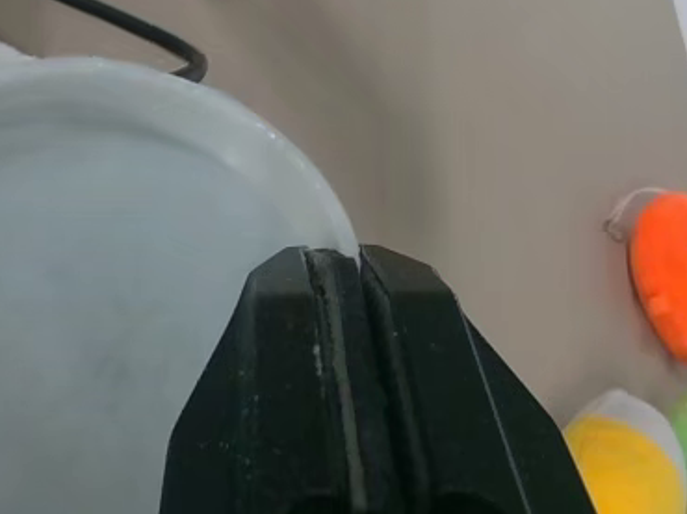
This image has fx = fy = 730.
From where the picture was taken, the spot at pixel (x=125, y=390) is about 10.0 cm away.
Between the spot at pixel (x=452, y=188) and the white lid at (x=65, y=316), the distance is 30.4 cm.
Of the two, the white lid at (x=65, y=316) and the spot at pixel (x=452, y=188), the one nearest the camera is the white lid at (x=65, y=316).
